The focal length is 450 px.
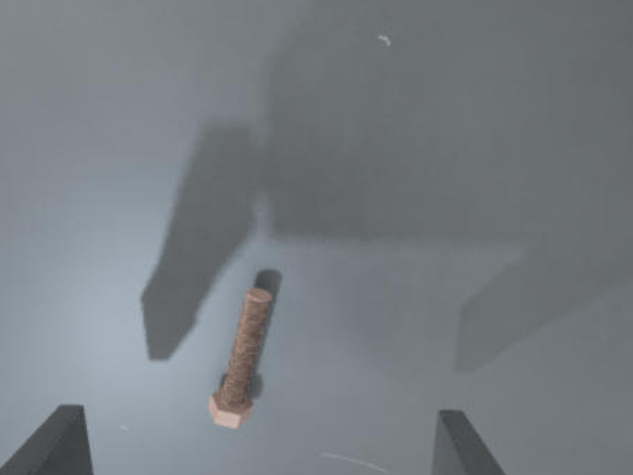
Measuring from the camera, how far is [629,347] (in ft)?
0.489

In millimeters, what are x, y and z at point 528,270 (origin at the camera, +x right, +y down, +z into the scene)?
(64, 10, 140)

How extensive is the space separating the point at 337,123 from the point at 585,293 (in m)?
0.092

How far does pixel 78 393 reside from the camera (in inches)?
6.04

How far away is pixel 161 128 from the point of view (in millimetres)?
125

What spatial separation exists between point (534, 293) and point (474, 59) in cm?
7.3

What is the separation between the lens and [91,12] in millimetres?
115

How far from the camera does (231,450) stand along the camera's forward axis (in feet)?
0.530

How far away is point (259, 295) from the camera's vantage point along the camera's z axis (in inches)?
5.29

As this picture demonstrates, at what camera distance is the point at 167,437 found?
160mm

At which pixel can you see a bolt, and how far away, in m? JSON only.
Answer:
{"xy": [241, 366], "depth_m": 0.139}

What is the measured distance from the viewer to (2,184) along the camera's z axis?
5.09 inches

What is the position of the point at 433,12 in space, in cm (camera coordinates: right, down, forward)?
(3.0, -5.8, 11.7)
